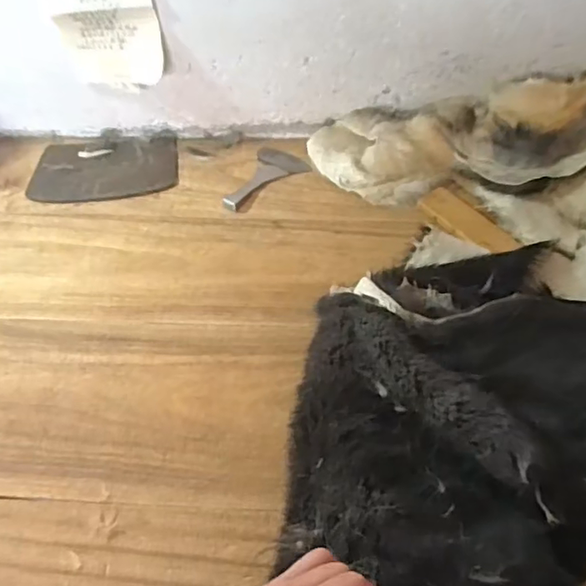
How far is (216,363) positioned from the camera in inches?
25.03

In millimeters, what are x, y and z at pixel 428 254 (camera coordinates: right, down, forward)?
(160, -43, 673)

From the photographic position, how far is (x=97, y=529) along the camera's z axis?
51.8 centimetres

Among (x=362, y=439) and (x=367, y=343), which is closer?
(x=362, y=439)

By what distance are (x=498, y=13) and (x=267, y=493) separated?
62.2 centimetres

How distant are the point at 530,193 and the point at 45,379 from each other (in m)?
0.620

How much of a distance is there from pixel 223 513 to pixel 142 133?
2.039 ft

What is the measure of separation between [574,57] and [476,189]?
196 millimetres

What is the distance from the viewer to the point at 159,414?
59.6 centimetres

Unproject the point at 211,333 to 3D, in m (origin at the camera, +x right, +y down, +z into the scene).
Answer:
(-0.096, 0.050, 0.664)

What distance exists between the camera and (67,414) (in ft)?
1.987

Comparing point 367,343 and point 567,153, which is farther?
point 567,153

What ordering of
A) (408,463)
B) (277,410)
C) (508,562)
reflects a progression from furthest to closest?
(277,410)
(408,463)
(508,562)

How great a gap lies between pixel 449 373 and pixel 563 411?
0.302ft

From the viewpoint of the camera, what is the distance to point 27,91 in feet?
2.836

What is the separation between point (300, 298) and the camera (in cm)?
68.5

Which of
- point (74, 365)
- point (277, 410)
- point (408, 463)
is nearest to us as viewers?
point (408, 463)

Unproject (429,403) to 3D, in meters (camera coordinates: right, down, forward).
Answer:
(0.114, 0.093, 0.461)

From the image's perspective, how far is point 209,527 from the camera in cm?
51.5

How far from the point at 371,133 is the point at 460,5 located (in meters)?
0.180

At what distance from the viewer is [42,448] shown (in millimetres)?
580

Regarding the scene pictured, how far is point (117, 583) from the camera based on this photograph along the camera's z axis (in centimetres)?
48.7

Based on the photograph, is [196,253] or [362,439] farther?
[196,253]
